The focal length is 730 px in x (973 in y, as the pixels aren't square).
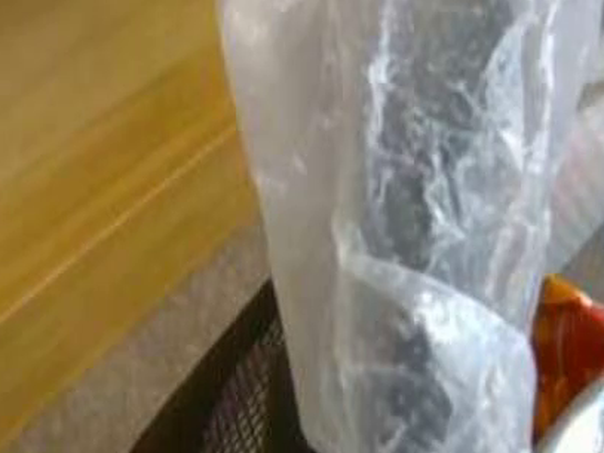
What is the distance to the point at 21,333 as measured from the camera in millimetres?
416

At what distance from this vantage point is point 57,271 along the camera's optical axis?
423mm

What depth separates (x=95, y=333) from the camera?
0.482 metres

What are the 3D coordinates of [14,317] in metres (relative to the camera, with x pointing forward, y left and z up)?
(0.406, 0.163, -0.039)

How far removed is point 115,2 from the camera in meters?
0.562

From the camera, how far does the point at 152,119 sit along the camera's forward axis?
1.643 ft

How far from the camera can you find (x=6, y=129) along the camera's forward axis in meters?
0.470

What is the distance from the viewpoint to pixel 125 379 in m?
0.495

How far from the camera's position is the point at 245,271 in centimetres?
56.7

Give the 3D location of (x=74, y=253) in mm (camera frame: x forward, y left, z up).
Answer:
(432, 135, -13)

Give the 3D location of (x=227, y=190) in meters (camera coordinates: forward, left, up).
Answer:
(0.548, 0.056, 0.019)

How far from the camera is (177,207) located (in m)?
0.495
